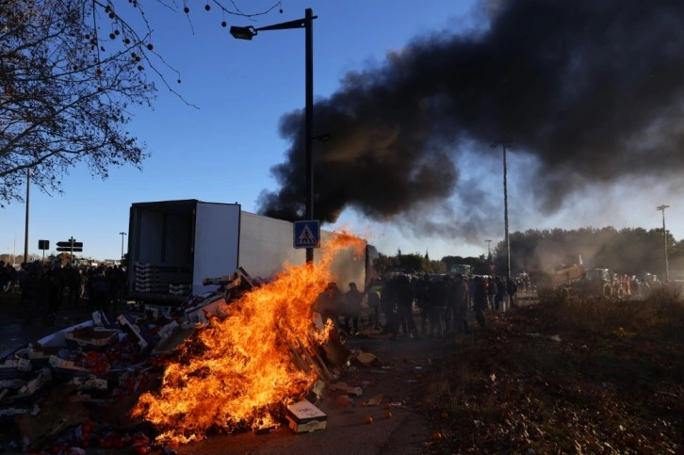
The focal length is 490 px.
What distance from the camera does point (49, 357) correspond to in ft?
21.0

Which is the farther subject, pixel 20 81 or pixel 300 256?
pixel 300 256

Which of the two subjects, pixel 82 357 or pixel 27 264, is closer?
pixel 82 357

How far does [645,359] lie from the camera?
9781 millimetres

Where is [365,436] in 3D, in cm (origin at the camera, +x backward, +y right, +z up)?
(-548, 26, -236)

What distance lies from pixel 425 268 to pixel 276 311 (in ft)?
133

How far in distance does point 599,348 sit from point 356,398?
6300 millimetres

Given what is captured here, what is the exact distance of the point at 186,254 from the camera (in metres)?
13.5

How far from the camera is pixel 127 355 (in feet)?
22.9

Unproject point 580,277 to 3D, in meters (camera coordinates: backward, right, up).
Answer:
(-36.47, 17.89, -3.74)

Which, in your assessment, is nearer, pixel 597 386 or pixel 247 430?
pixel 247 430

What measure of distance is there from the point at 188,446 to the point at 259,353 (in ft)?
4.92

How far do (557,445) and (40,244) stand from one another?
2474 cm

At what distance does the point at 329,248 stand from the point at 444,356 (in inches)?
301

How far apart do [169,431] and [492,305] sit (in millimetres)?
17789

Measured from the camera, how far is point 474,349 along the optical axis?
941cm

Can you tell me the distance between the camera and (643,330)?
42.1 ft

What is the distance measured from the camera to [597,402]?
6.80m

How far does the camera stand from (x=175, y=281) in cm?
1289

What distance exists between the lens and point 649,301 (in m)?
16.2

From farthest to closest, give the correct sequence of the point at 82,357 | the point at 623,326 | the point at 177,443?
1. the point at 623,326
2. the point at 82,357
3. the point at 177,443

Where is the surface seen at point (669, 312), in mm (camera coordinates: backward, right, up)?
(-14719, 9900, -2564)

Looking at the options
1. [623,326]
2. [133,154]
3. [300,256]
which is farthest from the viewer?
[300,256]
